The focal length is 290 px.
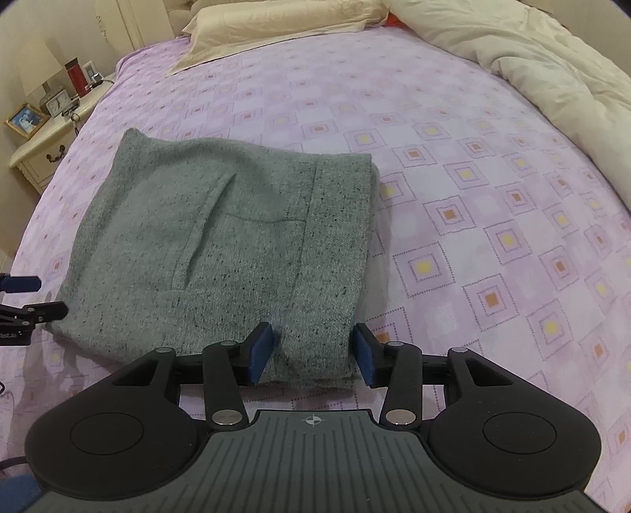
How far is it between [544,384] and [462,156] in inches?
9.21

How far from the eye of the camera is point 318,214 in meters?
0.186

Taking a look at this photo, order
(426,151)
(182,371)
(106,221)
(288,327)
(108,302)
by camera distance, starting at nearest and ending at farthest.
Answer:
1. (182,371)
2. (288,327)
3. (108,302)
4. (106,221)
5. (426,151)

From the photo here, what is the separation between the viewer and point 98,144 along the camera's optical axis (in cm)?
41.8

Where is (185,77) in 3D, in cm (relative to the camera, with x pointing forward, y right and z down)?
(52.3, -29.0, -42.5)

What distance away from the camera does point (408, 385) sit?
0.231 feet

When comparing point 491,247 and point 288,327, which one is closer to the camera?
point 288,327

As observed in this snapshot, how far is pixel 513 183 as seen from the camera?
0.800 ft

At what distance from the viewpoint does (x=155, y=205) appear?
221 mm

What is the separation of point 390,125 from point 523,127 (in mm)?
210

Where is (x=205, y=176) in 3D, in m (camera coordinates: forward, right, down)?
(0.228, -0.091, -0.074)

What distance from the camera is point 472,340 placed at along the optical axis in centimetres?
17.0

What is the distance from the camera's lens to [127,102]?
20.57 inches

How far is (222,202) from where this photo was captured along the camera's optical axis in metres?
0.210

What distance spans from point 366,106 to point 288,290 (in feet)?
0.989

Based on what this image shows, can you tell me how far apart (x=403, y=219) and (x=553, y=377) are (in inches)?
6.76

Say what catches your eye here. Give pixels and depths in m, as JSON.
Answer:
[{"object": "purple bedsheet", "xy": [473, 197], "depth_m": 0.236}, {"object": "pillow", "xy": [275, 23], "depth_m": 0.586}, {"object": "grey pants", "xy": [221, 252], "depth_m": 0.169}]

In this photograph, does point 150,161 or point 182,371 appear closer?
point 182,371
